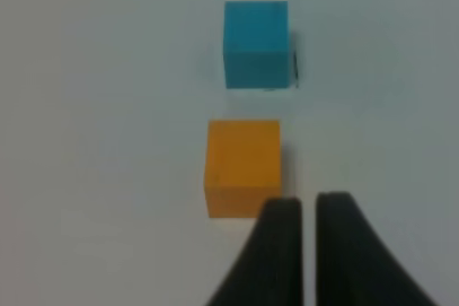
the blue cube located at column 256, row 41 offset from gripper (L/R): left 0.8 centimetres
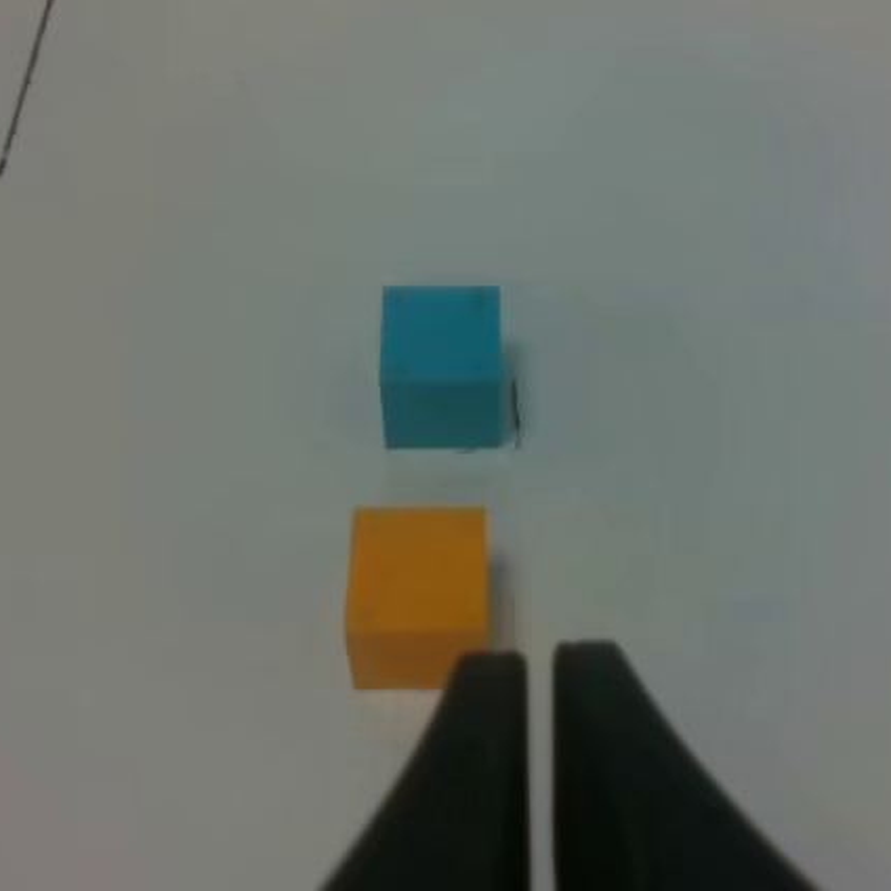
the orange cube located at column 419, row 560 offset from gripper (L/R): left 1.5 centimetres
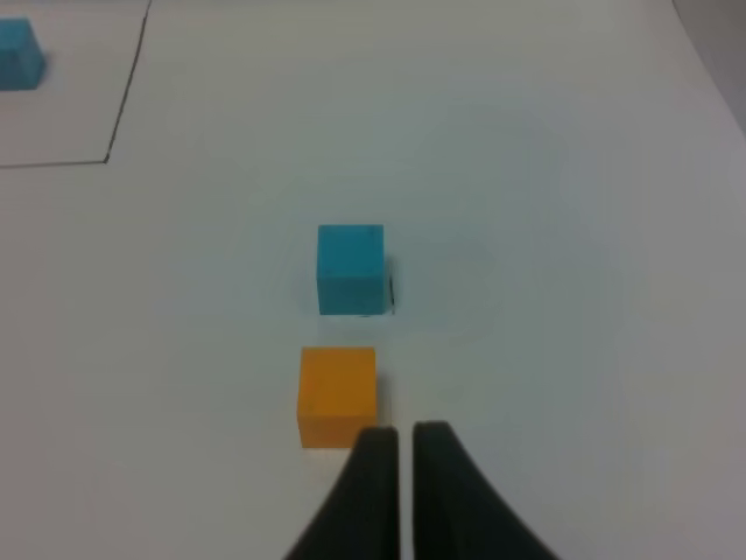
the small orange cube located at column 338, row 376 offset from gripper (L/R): left 1.5 centimetres
